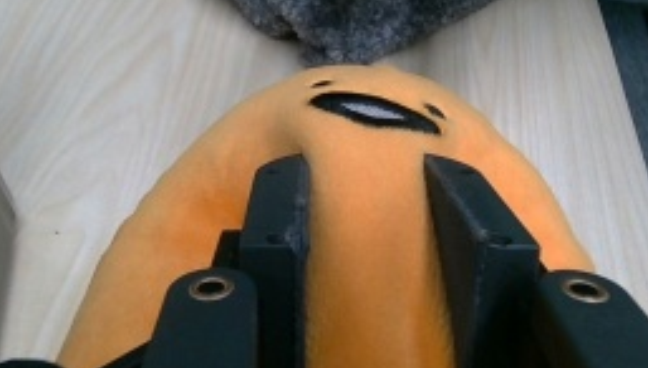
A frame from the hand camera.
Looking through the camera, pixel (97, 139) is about 0.246 m away.
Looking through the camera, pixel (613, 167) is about 0.240 m away.
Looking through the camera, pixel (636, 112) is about 1.182 m away.
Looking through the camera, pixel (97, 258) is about 0.210 m away.
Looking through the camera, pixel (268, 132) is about 0.132 m away.
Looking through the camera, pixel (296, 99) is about 0.135 m away.
